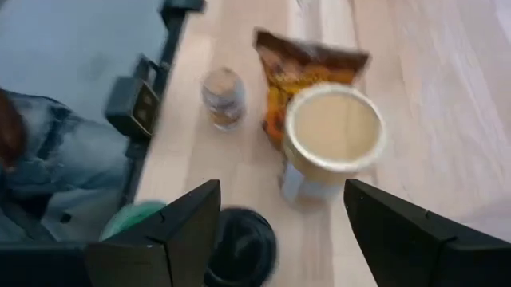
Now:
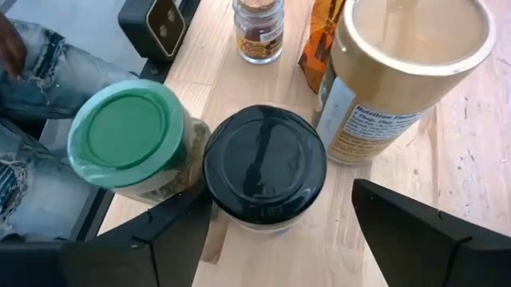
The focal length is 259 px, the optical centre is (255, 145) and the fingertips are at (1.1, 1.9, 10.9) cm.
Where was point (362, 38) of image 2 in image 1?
[303, 147]
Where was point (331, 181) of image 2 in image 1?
[299, 224]
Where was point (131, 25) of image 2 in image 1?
[116, 117]
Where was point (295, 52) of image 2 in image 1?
[258, 116]
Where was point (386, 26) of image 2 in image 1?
[318, 134]
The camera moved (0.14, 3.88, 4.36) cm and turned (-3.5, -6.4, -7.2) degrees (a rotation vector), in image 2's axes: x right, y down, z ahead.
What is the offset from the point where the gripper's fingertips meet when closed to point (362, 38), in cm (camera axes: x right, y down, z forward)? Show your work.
Same point in image 1: (303, 147)
Lens distortion: small
With the camera's turn undone = (303, 147) rotated by (3.5, 6.4, 7.2) degrees = (334, 139)
Disparity in y = 139 - 38 = 101 px
Pixels from centre = 139 - 145 = -6 px
Depth = (focal length * move down - pixels from centre * move ahead) / disparity = (259 * 3.88 - (-6) * 4.36) / 101 = (1004.92 - (-26.16)) / 101 = 1031.08 / 101 = 10.2 cm
Right of the camera = (x - centre x) * depth / focal length = (362 - 255) * 10.2 / 259 = 4.2 cm
Down from the camera = (y - centre y) * depth / focal length = (38 - 145) * 10.2 / 259 = -4.2 cm
From the fingertips = (right, down, depth) - fingertips = (4.2, -4.2, 10.2) - (1.1, 1.9, 10.9) = (3.1, -6.1, -0.7) cm
Is that point where the fingertips would close? no
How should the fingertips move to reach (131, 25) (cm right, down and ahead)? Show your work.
Same point in image 1: (116, 117)
Lens distortion: small
With the camera's turn undone = (116, 117) rotated by (3.5, 6.4, 7.2) degrees = (155, 88)
Disparity in y = 88 - 25 = 63 px
Pixels from centre = 88 - 145 = -57 px
Depth = (focal length * move down - pixels from centre * move ahead) / disparity = (259 * 3.88 - (-57) * 4.36) / 63 = (1004.92 - (-248.52)) / 63 = 1253.44 / 63 = 19.9 cm
Right of the camera ≈ -9.6 cm
Down from the camera ≈ -9.3 cm
From the fingertips = (right, down, depth) - fingertips = (-9.6, -9.3, 19.9) - (1.1, 1.9, 10.9) = (-10.7, -11.2, 9.0) cm
Is that point where the fingertips would close? no
